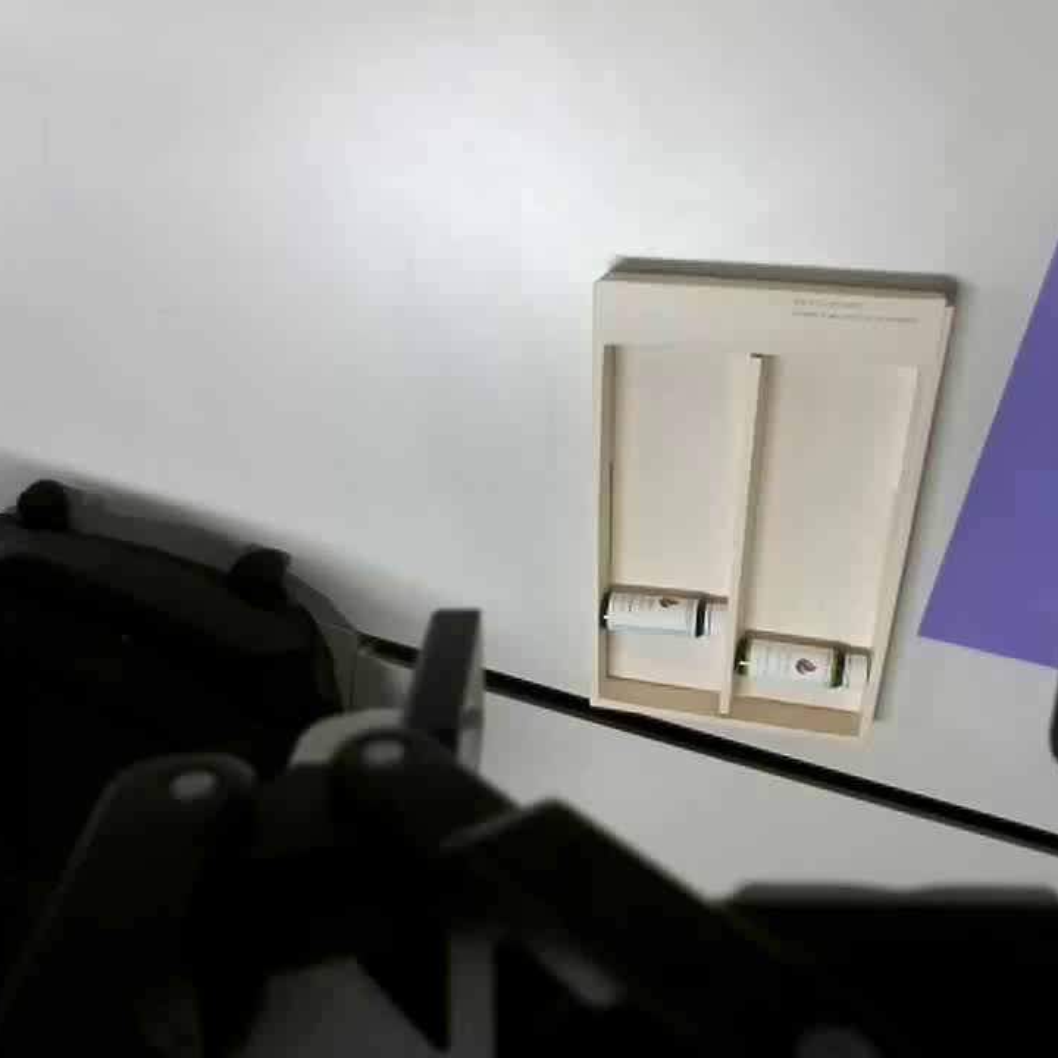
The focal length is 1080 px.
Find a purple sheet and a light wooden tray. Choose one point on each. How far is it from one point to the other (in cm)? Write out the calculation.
Purple sheet: pixel (1054, 456), depth ≈ 59.4 cm
Light wooden tray: pixel (789, 312), depth ≈ 56.5 cm
Gap in the image plane ≈ 16.8 cm
Depth gap = 59.4 - 56.5 = 2.9 cm
Distance = √(gap in the image plane² + depth gap²) = √(16.8² + 2.9²) = 17.0 cm
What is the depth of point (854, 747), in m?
0.722
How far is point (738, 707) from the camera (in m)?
0.706
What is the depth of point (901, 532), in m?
0.626
